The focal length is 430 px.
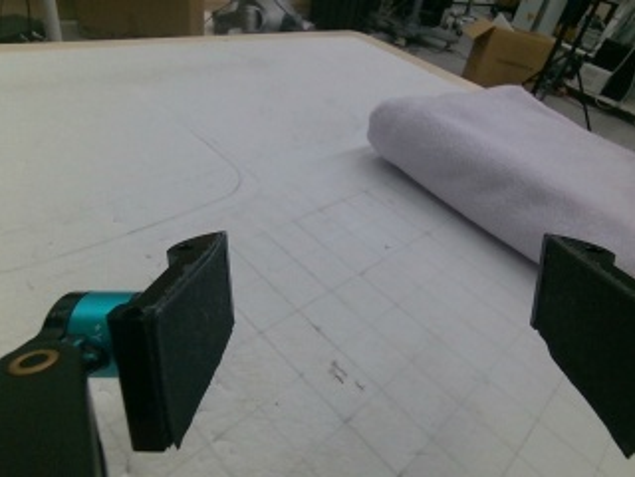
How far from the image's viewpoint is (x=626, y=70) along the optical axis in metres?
2.665

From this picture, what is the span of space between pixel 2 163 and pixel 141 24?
2.168m

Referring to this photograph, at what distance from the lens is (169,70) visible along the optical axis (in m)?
0.355

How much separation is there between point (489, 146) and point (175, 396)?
23.0cm

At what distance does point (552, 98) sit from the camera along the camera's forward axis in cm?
267.9

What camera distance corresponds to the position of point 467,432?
0.152m

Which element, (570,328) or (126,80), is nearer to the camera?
(570,328)

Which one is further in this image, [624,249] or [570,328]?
[624,249]

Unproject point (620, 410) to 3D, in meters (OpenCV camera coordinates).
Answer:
(0.050, 0.029, 0.068)

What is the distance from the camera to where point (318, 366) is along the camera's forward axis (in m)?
0.164

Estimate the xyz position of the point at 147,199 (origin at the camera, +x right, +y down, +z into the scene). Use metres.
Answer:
(-0.085, -0.020, 0.222)

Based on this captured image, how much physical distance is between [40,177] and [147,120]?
84mm

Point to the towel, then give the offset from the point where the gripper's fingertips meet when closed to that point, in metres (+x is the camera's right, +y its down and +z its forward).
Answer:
[538, 183], offset (0.104, -0.037, 0.114)

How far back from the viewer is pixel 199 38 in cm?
43.0

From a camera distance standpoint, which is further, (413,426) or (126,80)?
(126,80)

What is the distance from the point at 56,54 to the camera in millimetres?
338

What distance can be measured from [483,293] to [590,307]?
13.9cm

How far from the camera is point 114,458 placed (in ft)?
0.413
